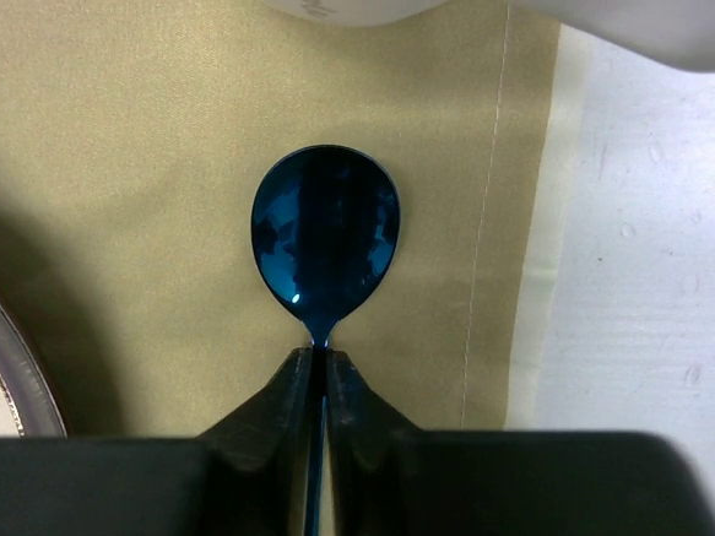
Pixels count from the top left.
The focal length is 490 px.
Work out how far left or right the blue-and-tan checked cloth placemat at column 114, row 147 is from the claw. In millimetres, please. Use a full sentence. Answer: For the fingers to line up with the blue-and-tan checked cloth placemat at column 114, row 147, the hand should shift 60 mm left.
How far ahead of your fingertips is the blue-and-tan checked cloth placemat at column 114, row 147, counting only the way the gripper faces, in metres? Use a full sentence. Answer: The fingertips would come level with the blue-and-tan checked cloth placemat at column 114, row 147 after a forward move of 0.041 m.
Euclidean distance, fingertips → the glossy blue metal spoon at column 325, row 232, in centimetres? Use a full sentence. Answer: The distance separating the glossy blue metal spoon at column 325, row 232 from the fingertips is 4.1 cm.
